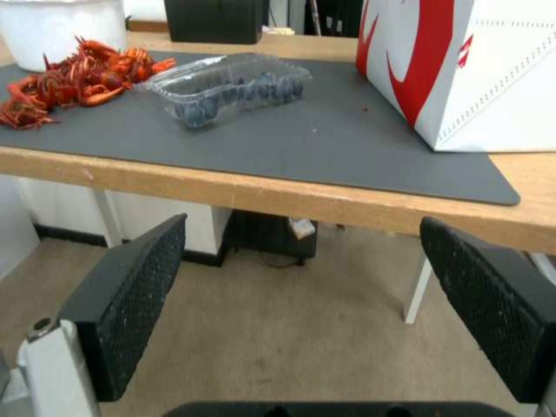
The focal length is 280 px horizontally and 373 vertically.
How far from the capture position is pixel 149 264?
88mm

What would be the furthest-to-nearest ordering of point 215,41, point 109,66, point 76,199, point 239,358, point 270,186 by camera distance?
point 76,199
point 239,358
point 215,41
point 109,66
point 270,186

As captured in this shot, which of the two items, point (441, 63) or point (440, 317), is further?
point (440, 317)

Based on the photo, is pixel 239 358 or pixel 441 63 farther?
pixel 239 358

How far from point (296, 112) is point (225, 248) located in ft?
3.387

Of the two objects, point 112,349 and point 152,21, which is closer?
point 112,349

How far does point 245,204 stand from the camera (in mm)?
263

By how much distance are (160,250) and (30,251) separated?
1.807 metres

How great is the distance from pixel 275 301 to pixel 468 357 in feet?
2.438

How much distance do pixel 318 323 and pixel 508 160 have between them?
903mm

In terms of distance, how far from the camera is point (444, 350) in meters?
1.048

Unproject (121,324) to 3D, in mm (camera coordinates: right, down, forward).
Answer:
(-41, 22, 73)

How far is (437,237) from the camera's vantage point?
0.106 meters

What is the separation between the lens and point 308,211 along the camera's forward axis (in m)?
0.252

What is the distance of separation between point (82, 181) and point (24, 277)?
1431mm

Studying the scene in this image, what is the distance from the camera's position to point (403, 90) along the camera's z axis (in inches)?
13.45

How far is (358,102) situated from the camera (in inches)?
16.15

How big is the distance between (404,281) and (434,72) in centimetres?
111.6

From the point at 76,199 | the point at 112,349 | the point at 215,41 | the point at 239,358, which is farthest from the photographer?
the point at 76,199

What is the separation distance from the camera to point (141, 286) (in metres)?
0.083

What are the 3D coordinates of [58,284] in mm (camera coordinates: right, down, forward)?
(-1006, 251, 1274)

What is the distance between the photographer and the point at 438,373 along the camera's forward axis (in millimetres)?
991

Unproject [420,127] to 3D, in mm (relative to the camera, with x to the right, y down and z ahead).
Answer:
(161, -71, 318)
